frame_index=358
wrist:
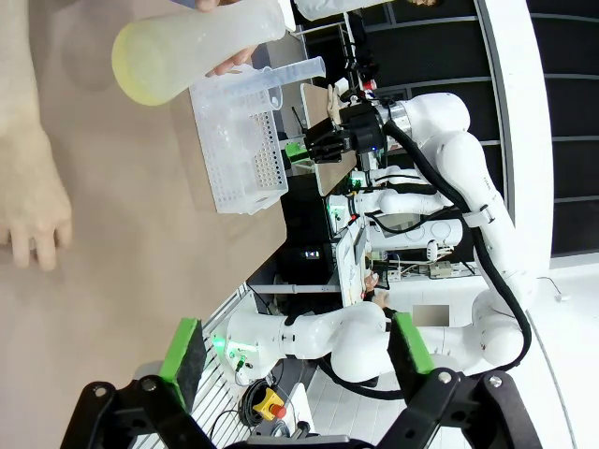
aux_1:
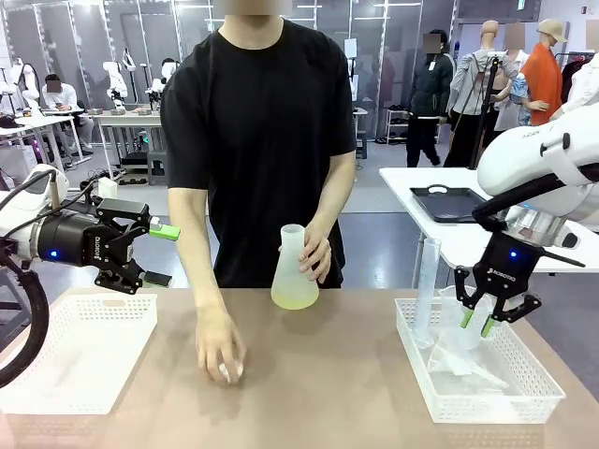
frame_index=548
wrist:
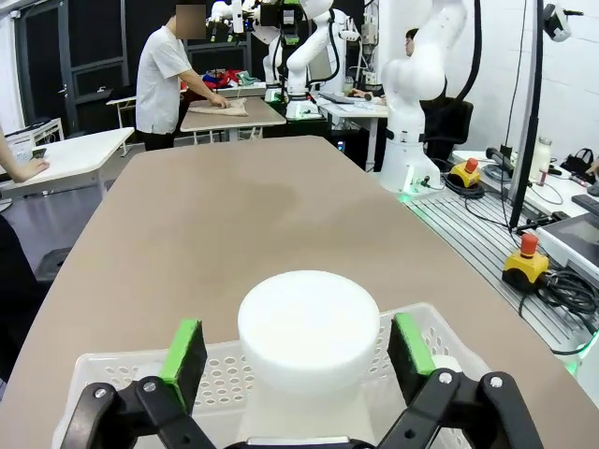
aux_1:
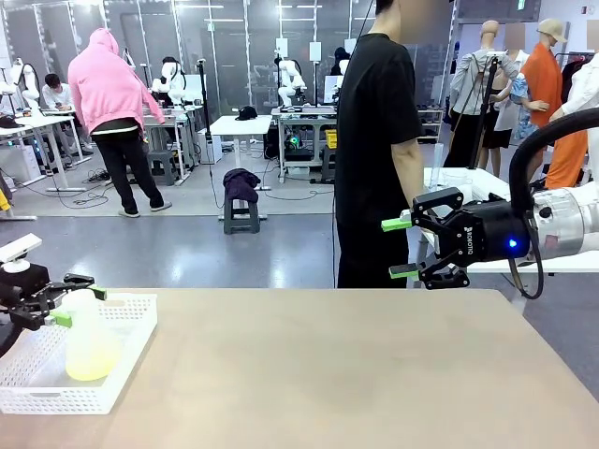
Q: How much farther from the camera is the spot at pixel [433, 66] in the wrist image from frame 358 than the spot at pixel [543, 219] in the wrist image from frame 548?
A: 10.6 feet
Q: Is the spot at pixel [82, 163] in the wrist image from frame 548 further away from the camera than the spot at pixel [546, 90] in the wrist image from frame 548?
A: No
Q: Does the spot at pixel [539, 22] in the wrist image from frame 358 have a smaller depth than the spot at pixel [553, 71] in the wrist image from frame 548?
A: No
